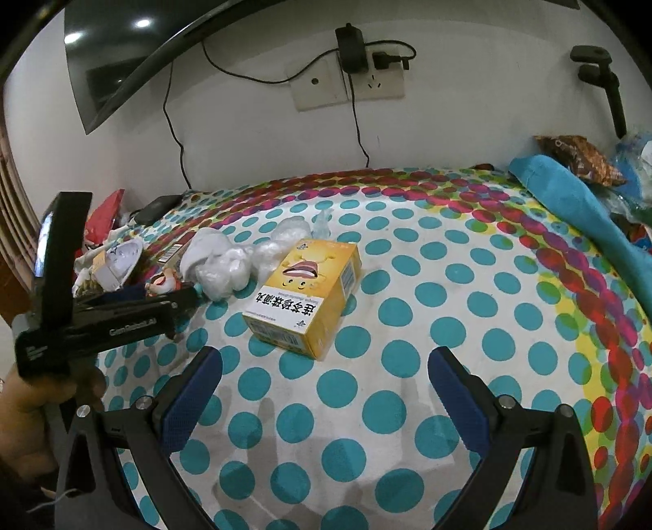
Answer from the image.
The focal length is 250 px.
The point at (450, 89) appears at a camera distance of 25 cm.
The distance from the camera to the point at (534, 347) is 12 cm.
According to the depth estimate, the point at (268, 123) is 36 cm from the camera.
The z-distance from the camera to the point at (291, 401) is 14 cm.
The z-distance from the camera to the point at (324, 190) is 35 cm.
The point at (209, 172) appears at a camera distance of 46 cm.
